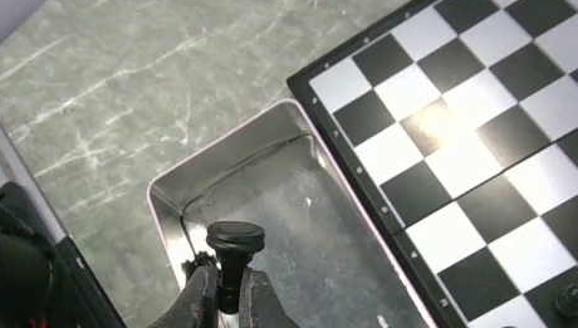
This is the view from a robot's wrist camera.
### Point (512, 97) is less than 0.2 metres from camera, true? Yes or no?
no

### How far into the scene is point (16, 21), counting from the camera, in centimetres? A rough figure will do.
57 centimetres

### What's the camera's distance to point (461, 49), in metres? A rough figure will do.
0.36 metres

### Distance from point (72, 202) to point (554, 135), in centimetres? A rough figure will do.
35 centimetres

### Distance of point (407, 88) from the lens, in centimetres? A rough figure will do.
36 centimetres

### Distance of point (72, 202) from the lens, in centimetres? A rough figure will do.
43 centimetres

